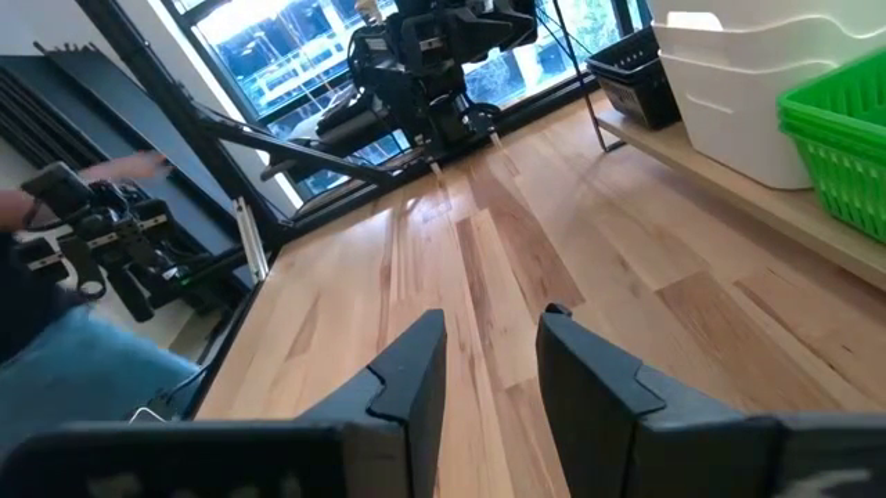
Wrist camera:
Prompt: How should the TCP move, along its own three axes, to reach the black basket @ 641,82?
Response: 15.1 centimeters to the right; 5.6 centimeters up; 31.4 centimeters forward

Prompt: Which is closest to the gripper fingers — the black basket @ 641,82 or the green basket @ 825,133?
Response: The green basket

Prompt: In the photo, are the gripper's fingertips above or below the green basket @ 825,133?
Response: Below

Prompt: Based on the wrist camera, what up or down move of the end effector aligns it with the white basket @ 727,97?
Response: 4.7 centimeters up

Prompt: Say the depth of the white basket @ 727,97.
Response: Around 27.0 centimeters

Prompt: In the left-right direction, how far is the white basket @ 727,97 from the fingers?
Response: 15.6 centimeters to the right

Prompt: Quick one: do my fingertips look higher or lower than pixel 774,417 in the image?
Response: Higher

